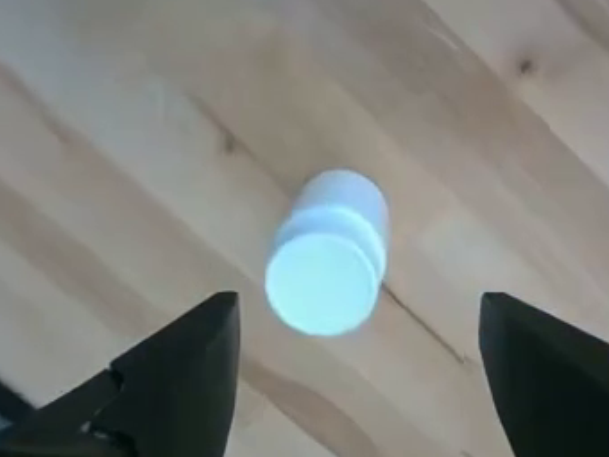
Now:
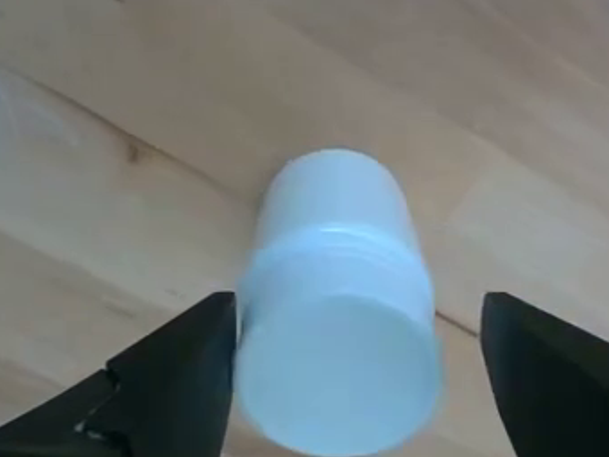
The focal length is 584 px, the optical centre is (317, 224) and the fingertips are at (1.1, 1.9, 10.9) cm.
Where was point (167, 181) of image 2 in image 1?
[244, 169]
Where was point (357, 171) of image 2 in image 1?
[363, 188]
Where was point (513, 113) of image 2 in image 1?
[470, 178]
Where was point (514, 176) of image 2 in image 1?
[464, 218]
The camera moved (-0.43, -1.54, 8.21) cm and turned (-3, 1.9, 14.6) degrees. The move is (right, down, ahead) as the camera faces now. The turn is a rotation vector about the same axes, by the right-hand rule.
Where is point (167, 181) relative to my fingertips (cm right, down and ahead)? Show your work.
Match in image 1: (244, 169)
Lens distortion: small
Without the rotation = (244, 169) rotated by (3, -1.9, -14.6) degrees = (208, 161)
Disparity in x = 208 - 167 = 41 px
Pixels from centre = 208 - 317 = -109 px
Depth = (focal length · move right - pixels from centre · move ahead) / disparity = (584 · (-0.43) - (-109) · 8.21) / 41 = (-251.12 - (-894.89)) / 41 = 643.77 / 41 = 15.7 cm
Right of the camera = (x - centre x) · depth / focal length = (167 - 317) · 15.7 / 584 = -4.0 cm
Down from the camera = (y - centre y) · depth / focal length = (181 - 224) · 15.7 / 584 = -1.2 cm
Offset = (right, down, depth) - fingertips = (-4.0, -1.2, 15.7) - (1.1, 1.9, 10.9) = (-5.1, -3.1, 4.8) cm
Between the fingers? no
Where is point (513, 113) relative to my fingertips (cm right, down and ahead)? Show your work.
Match in image 1: (470, 178)
Lens distortion: small
Without the rotation = (470, 178) rotated by (3, -1.9, -14.6) degrees = (430, 113)
Disparity in x = 430 - 513 = -83 px
Pixels from centre = 430 - 317 = 113 px
Depth = (focal length · move right - pixels from centre · move ahead) / disparity = (584 · (-0.43) - 113 · 8.21) / (-83) = (-251.12 - 927.73) / (-83) = -1178.85 / (-83) = 14.2 cm
Right of the camera = (x - centre x) · depth / focal length = (513 - 317) · 14.2 / 584 = 4.8 cm
Down from the camera = (y - centre y) · depth / focal length = (113 - 224) · 14.2 / 584 = -2.7 cm
Offset = (right, down, depth) - fingertips = (4.8, -2.7, 14.2) - (1.1, 1.9, 10.9) = (3.7, -4.6, 3.3) cm
Between the fingers? no
